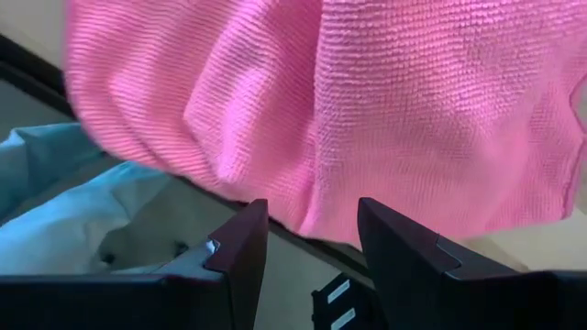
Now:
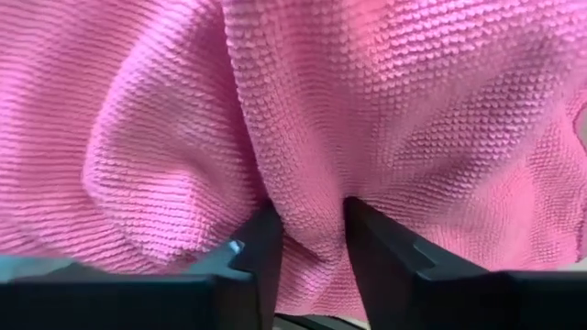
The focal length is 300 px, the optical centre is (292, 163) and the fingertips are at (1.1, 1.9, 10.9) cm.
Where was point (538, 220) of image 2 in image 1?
[530, 178]
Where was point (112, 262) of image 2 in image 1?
[197, 174]
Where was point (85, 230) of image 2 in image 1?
[183, 150]
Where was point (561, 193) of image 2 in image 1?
[553, 155]
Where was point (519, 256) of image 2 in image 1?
[505, 207]
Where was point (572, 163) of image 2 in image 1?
[562, 129]
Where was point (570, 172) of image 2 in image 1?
[559, 136]
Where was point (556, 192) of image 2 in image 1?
[548, 153]
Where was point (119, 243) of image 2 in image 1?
[202, 161]
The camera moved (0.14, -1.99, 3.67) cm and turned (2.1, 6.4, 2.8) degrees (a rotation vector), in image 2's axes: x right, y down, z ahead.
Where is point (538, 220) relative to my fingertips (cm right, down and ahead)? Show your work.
Same point in image 1: (530, 178)
Lens distortion: small
With the camera's turn undone = (530, 178) rotated by (-2.1, -6.4, -2.8) degrees = (481, 177)
Parallax in x = 481 - 538 = -57 px
Pixels from centre = 481 - 292 = 189 px
Depth = (focal length × move right - pixels from centre × move ahead) / parallax = (300 × 0.14 - 189 × 3.67) / (-57) = (42 - 693.63) / (-57) = -651.63 / (-57) = 11.4 cm
Right of the camera ≈ 9.5 cm
Down from the camera ≈ 2.2 cm
From the fingertips = (right, down, depth) - fingertips = (9.5, 2.2, 11.4) - (1.1, 1.9, 10.9) = (8.4, 0.3, 0.5) cm
Would closing now pinch that exact spot? no
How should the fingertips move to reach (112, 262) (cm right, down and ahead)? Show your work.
Same point in image 1: (197, 174)
Lens distortion: small
With the camera's turn undone = (197, 174) rotated by (-2.1, -6.4, -2.8) degrees = (159, 191)
Parallax in y = 191 - 262 = -71 px
Pixels from centre = 191 - 163 = 28 px
Depth = (focal length × move down - pixels from centre × move ahead) / parallax = (300 × (-1.99) - 28 × 3.67) / (-71) = (-597 - 102.76) / (-71) = -699.76 / (-71) = 9.9 cm
Right of the camera = (x - centre x) × depth / focal length = (112 - 292) × 9.9 / 300 = -5.9 cm
Down from the camera = (y - centre y) × depth / focal length = (262 - 163) × 9.9 / 300 = 3.3 cm
From the fingertips = (right, down, depth) - fingertips = (-5.9, 3.3, 9.9) - (1.1, 1.9, 10.9) = (-7.0, 1.4, -1.0) cm
Would closing now pinch that exact spot? no
